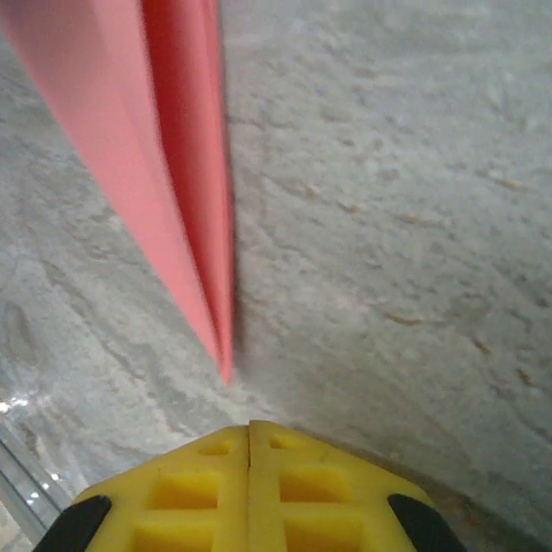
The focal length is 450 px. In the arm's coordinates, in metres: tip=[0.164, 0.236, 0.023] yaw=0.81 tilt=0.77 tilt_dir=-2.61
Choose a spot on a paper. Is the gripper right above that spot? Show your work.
Paper: at (125, 75)
Going straight down, the gripper lands at: (279, 426)
Error right in the picture ≈ -0.043 m
Error up in the picture ≈ 0.078 m
Picture right, in the arm's axes = (cos(yaw), sin(yaw)) = (cos(0.81), sin(0.81)) = (0.689, 0.724)
Picture up, in the arm's axes = (-sin(yaw), cos(yaw)) = (-0.724, 0.689)
Move = error right × picture right + error up × picture up = -0.043 × (0.689, 0.724) + 0.078 × (-0.724, 0.689) = (-0.086, 0.023) m
Target = tip + move = (0.164, 0.236) + (-0.086, 0.023) = (0.078, 0.259) m
Distance to move = √((-0.086)² + 0.023²) = 0.089 m
Lined up (within 0.02 m)? 0.089 ≥ 0.02, so no
